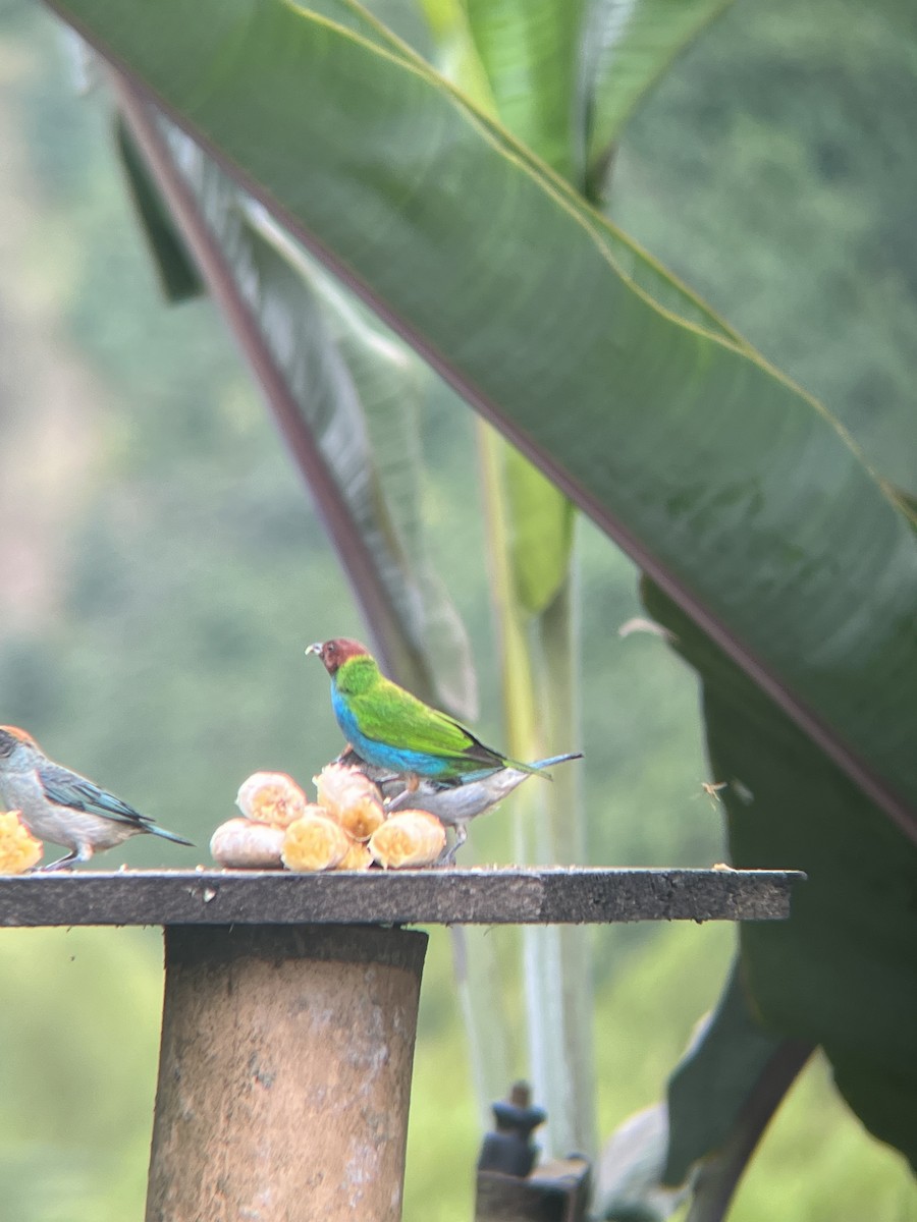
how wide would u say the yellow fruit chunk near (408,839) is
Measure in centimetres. Around 2.8 cm across.
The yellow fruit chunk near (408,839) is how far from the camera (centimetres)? Maybe 99.9 cm.
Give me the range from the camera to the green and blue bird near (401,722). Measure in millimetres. Depth: 1014 mm.
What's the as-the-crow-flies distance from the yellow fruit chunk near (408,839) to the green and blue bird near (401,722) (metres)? Somewhere around 0.059 m.
